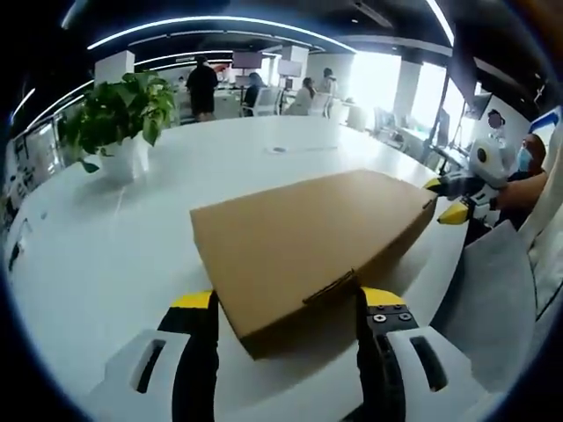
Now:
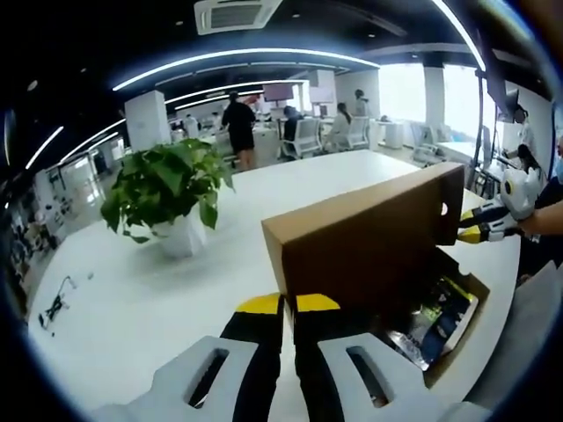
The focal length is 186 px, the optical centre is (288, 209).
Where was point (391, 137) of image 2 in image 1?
[353, 119]
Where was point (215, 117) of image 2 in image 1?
[181, 82]
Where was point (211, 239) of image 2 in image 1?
[153, 169]
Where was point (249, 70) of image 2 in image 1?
[223, 38]
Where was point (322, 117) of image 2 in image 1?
[286, 89]
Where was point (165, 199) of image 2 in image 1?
[118, 115]
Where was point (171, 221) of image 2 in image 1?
[119, 141]
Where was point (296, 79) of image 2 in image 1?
[268, 52]
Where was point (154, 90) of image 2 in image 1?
[126, 50]
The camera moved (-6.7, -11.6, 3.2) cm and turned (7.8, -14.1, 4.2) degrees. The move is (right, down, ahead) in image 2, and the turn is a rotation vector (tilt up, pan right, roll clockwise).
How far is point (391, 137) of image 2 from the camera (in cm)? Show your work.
Match in image 1: (353, 119)
Lens distortion: too large to triangulate
Depth ≈ 406.1 cm
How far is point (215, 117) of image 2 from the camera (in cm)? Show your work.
Match in image 1: (181, 82)
Lens distortion: too large to triangulate
Depth ≈ 544.3 cm
